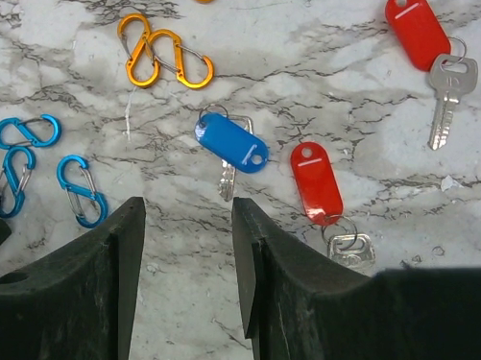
<question>Relative to the gripper, how far over to the left or right is the blue-tagged key at (219,134), in millimeters?</question>
<answer>16 millimeters right</answer>
<question>Euclidean distance, fingertips → the red-tagged key at (411,17), in millimeters?</question>
<answer>164 millimeters</answer>
<question>my fingertips and the silver key at (451,84), less than 240 millimeters apart? Return a boolean.</question>
<answer>true</answer>
<question>How far must the end effector move forward until its tips are level with the blue-tagged key at (219,134), in millimeters?</question>
<answer>76 millimeters</answer>
